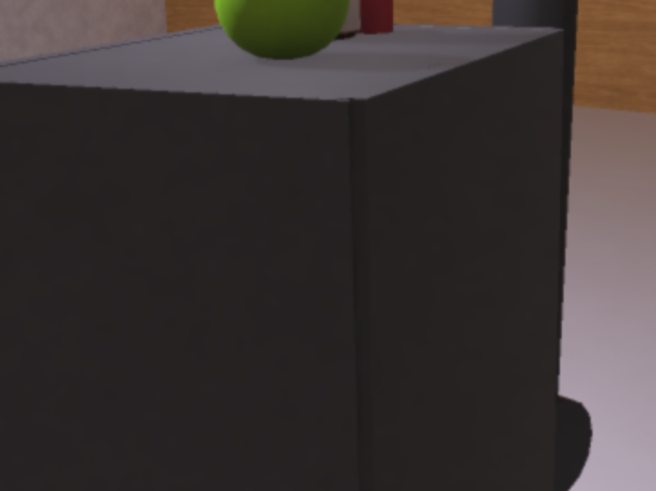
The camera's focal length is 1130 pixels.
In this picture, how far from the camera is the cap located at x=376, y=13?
68.7 cm
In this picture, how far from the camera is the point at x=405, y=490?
52.3 cm
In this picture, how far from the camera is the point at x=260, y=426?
50.7 cm
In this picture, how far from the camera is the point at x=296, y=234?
47.1 cm
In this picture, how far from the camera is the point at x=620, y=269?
209.4 cm
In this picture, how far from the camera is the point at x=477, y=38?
65.0 cm
